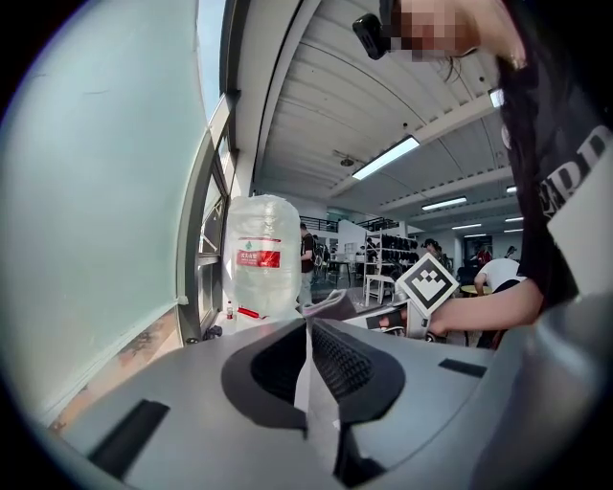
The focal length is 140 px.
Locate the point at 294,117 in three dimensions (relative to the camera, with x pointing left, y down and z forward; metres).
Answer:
(0.182, -1.682, 1.510)

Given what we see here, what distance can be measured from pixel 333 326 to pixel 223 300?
1944mm

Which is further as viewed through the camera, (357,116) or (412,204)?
(412,204)

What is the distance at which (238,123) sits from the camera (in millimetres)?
1311

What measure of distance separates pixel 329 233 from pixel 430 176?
301.6 centimetres

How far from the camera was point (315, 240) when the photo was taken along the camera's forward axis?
2207 millimetres

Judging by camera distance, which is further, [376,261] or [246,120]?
[376,261]

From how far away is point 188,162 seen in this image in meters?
0.673

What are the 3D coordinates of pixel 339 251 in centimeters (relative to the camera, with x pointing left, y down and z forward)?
(-95.5, 14.9, 440.3)

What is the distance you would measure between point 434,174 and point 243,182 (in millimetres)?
3524

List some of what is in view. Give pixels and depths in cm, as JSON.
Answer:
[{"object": "bottle", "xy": [261, 257], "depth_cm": 46.9}]

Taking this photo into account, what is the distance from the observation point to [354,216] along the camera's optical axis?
14.982 feet

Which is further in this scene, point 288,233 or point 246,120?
point 246,120

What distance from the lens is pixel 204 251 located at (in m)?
1.511

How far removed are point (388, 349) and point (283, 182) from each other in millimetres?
3484

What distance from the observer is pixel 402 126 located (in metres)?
1.409

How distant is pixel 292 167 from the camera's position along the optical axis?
2687 mm

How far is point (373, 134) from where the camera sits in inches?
65.59
